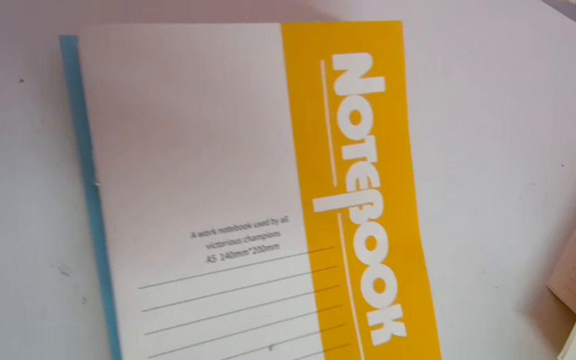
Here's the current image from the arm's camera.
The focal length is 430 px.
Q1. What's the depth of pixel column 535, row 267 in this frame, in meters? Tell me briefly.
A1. Measured from the camera, pixel column 535, row 267 is 0.307 m away.

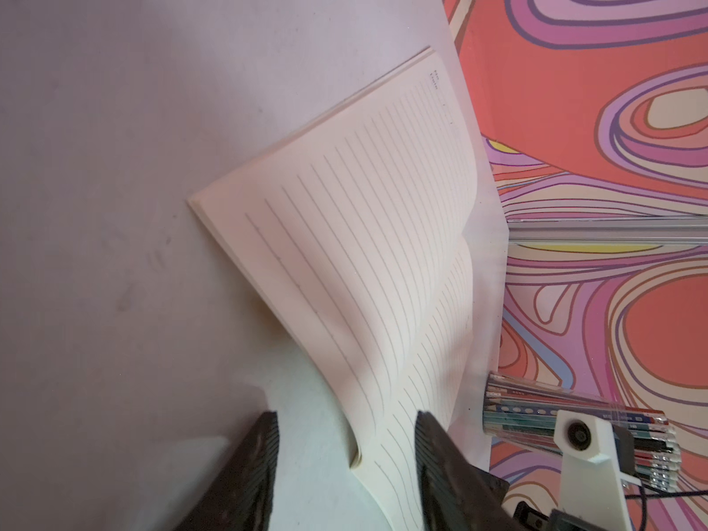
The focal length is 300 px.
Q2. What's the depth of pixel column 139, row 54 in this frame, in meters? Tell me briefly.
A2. Measured from the camera, pixel column 139, row 54 is 0.061 m away.

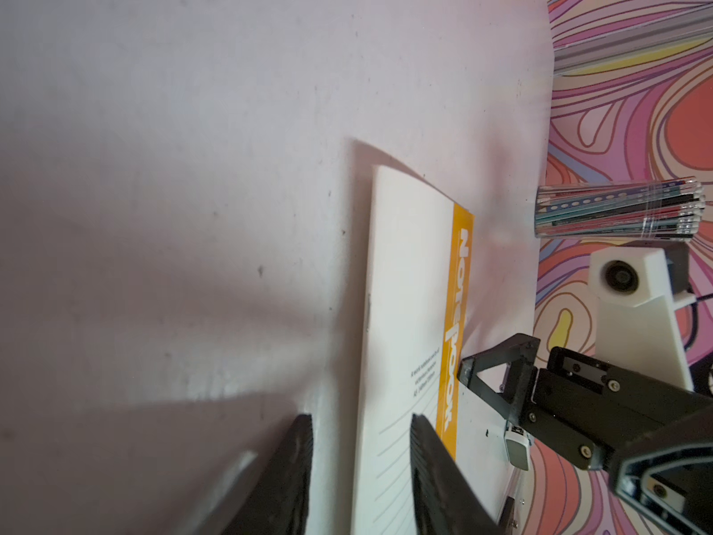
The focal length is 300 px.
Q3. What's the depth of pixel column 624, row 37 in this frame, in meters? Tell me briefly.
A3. Measured from the camera, pixel column 624, row 37 is 0.537 m away.

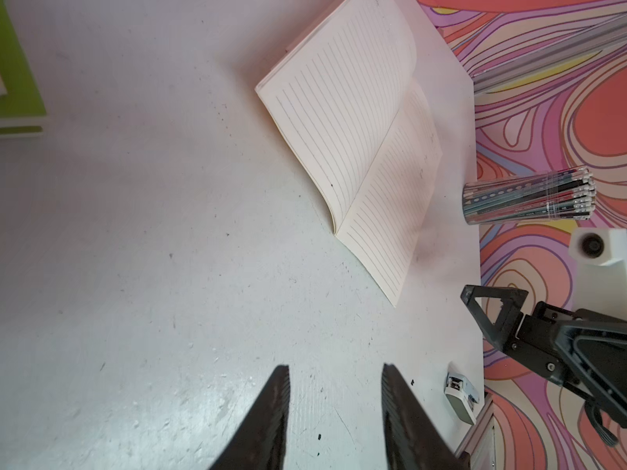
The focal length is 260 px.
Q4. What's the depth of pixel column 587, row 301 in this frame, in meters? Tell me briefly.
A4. Measured from the camera, pixel column 587, row 301 is 0.229 m away.

